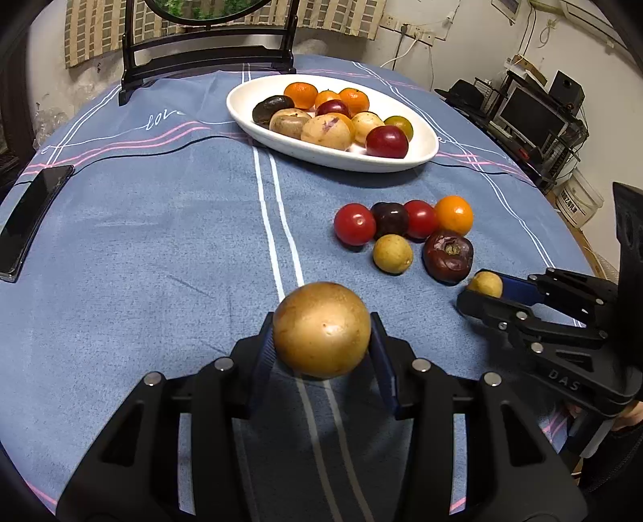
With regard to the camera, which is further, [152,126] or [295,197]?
[152,126]

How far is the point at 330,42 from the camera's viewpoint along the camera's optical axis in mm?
831

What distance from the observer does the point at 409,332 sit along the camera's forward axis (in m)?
0.138

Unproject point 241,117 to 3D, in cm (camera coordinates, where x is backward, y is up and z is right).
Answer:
(-18.8, 12.2, -7.1)

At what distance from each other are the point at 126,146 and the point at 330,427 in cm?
31.6

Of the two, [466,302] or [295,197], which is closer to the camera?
[466,302]

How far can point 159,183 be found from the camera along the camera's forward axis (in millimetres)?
170

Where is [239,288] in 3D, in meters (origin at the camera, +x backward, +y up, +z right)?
(-0.134, -0.019, -0.046)

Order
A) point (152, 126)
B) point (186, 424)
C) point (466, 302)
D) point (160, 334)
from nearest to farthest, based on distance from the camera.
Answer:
point (186, 424) → point (160, 334) → point (466, 302) → point (152, 126)

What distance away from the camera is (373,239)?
0.576ft

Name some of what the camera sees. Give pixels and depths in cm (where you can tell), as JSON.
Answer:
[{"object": "monitor", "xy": [527, 115]}, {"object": "large round yellow-brown fruit", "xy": [322, 329], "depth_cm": 9.5}, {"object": "black phone", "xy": [30, 219]}]

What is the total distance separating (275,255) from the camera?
0.152 m

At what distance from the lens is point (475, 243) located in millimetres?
198

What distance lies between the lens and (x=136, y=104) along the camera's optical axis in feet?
0.863

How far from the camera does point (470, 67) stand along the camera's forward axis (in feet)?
3.160

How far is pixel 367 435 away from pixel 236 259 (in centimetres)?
12.5

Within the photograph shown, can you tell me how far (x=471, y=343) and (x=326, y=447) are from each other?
115 millimetres

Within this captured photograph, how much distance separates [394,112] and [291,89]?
0.156 m
